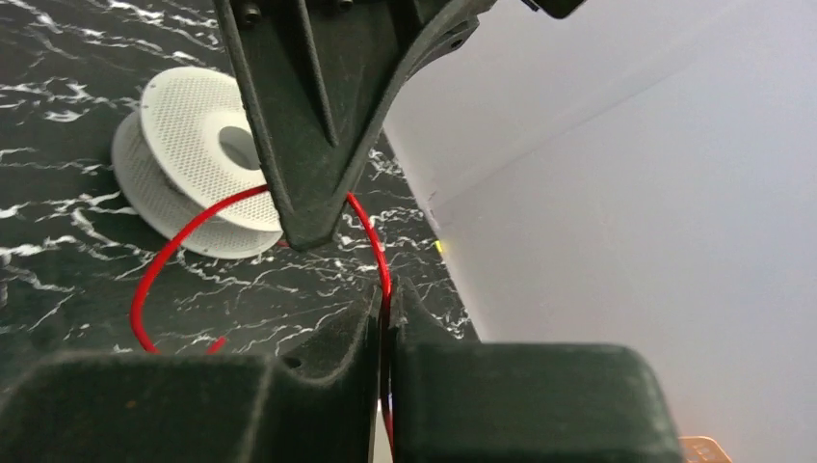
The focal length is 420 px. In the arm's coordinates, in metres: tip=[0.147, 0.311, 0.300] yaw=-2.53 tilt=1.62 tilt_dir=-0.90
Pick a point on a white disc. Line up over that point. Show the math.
White disc: pixel (197, 132)
Spot straight below the gripper: (102, 461)
Error right in the picture ≈ -0.064 m (measured in the arm's xy plane; from this camera angle, the point appears right of the landing spot)
Error up in the picture ≈ 0.261 m
Picture right, in the arm's axes = (cos(yaw), sin(yaw)) = (cos(-2.53), sin(-2.53)) = (-0.819, -0.574)
Picture up, in the arm's axes = (-sin(yaw), cos(yaw)) = (0.574, -0.819)
Move = error right · picture right + error up · picture up = -0.064 · (-0.819, -0.574) + 0.261 · (0.574, -0.819) = (0.202, -0.177) m
Goal = tip + move = (0.147, 0.311) + (0.202, -0.177) = (0.349, 0.134) m
Distance to move = √(0.202² + (-0.177)²) = 0.269 m
Lined up to begin with (within 0.02 m)? 0.269 ≥ 0.02, so no
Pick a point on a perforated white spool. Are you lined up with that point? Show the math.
Perforated white spool: pixel (225, 240)
Spot straight below the gripper: (102, 461)
Error right in the picture ≈ 0.018 m
Error up in the picture ≈ 0.219 m
Picture right, in the arm's axes = (cos(yaw), sin(yaw)) = (cos(-2.53), sin(-2.53)) = (-0.819, -0.574)
Picture up, in the arm's axes = (-sin(yaw), cos(yaw)) = (0.574, -0.819)
Move = error right · picture right + error up · picture up = 0.018 · (-0.819, -0.574) + 0.219 · (0.574, -0.819) = (0.111, -0.190) m
Goal = tip + move = (0.147, 0.311) + (0.111, -0.190) = (0.258, 0.121) m
Distance to move = √(0.111² + (-0.190)²) = 0.220 m
Lined up (within 0.02 m)? 0.220 ≥ 0.02, so no
